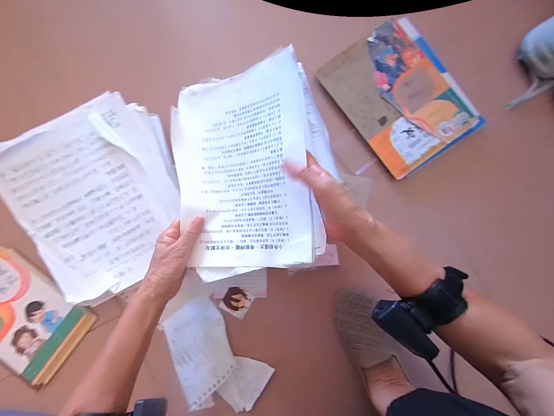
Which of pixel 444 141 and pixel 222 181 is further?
pixel 444 141

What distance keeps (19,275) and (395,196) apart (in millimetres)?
694

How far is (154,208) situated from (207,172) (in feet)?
0.387

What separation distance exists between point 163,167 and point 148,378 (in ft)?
1.206

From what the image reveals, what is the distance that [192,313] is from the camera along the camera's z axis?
40.5cm

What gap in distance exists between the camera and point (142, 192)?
16.20 inches

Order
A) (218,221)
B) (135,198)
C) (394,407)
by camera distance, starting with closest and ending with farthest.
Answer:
(394,407)
(218,221)
(135,198)

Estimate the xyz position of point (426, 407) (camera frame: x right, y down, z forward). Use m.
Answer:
(0.146, 0.194, 0.229)

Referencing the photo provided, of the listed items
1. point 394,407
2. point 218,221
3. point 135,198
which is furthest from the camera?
point 135,198

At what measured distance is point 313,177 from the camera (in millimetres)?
276

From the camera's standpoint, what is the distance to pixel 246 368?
0.408 meters

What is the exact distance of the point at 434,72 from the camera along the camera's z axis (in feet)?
1.408

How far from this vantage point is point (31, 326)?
0.409 meters

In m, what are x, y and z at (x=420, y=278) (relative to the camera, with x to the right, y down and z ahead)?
(0.161, 0.079, 0.264)

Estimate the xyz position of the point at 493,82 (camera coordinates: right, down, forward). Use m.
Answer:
(0.447, -0.259, 0.485)

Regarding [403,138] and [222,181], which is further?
[403,138]

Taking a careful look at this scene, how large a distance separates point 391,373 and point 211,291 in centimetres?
32.1

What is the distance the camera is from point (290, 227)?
0.332m

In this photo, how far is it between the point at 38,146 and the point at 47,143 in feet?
0.044

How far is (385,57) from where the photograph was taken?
438 millimetres

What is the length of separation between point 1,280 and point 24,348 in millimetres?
124

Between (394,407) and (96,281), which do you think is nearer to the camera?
(394,407)

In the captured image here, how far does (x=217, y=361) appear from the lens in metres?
0.401
